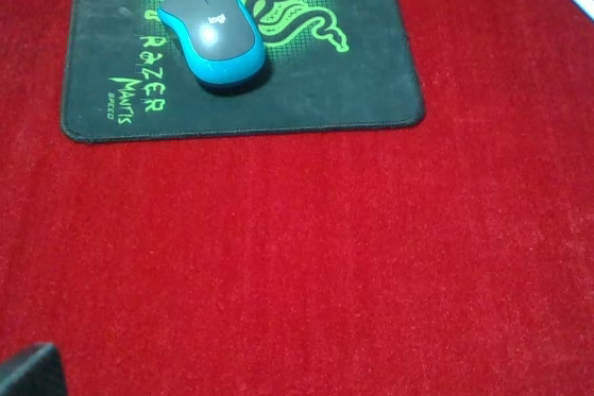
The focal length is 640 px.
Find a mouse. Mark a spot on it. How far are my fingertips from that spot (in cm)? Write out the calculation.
Where the fingertips would meet: pixel (326, 381), depth ~ 12.4 cm
Mouse: pixel (214, 27), depth ~ 42.9 cm
Forward = object depth - fingertip depth = 42.9 - 12.4 = 30.5 cm
Right of the fingertips ~ -6.6 cm
Down from the fingertips ~ -16.1 cm
Distance = sqrt(forward**2 + right**2 + down**2) = sqrt(30.5**2 + (-6.6)**2 + (-16.1)**2) = 35.1 cm
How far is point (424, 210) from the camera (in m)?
0.407
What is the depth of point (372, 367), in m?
0.353
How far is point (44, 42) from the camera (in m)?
0.465
